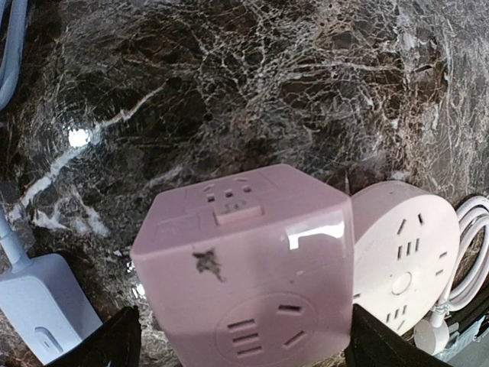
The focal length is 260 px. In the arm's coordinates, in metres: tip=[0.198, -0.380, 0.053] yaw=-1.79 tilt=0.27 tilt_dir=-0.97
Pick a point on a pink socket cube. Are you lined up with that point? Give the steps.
Pink socket cube: at (241, 256)
Where the gripper would land: (244, 323)
Offset right in the picture ≈ -0.004 m
Offset up in the picture ≈ 0.043 m
Picture right, in the arm's axes = (cos(yaw), sin(yaw)) = (cos(-1.79), sin(-1.79)) = (-0.217, -0.976)
Picture up, in the arm's axes = (-sin(yaw), cos(yaw)) = (0.976, -0.217)
Move = offset right * picture right + offset up * picture up = -0.004 * (-0.217, -0.976) + 0.043 * (0.976, -0.217) = (0.043, -0.005) m
Target = tip + move = (0.198, -0.380) + (0.043, -0.005) = (0.241, -0.385) m
Length of the move = sqrt(0.043^2 + (-0.005)^2) = 0.043 m
Lined up (within 0.02 m)? 0.043 >= 0.02, so no
